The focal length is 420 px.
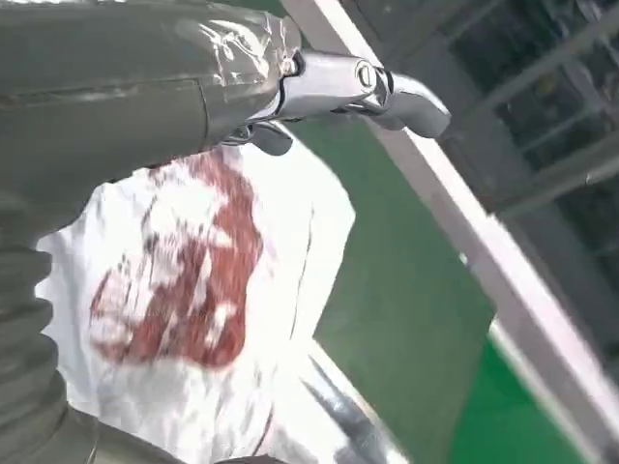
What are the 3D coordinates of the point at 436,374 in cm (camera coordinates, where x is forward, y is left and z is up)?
(53.1, -16.7, -18.7)

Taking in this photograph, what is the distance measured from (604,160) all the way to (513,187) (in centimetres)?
46.2

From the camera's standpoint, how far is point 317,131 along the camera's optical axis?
0.583 meters

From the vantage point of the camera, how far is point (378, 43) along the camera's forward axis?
2.337 metres

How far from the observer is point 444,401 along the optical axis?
518mm

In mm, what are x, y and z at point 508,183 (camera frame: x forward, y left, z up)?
(2298, -1138, 280)

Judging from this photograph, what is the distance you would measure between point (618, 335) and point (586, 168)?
1.091 m

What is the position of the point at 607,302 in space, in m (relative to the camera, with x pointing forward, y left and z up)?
(2.357, -1.795, -0.423)

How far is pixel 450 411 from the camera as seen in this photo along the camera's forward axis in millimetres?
518

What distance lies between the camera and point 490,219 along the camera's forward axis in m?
2.311

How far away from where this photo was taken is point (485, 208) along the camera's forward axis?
7.637 ft

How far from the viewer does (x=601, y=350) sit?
7.791 ft

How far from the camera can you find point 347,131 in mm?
637

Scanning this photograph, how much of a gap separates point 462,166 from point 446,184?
21.2cm

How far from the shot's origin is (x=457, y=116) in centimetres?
230.6
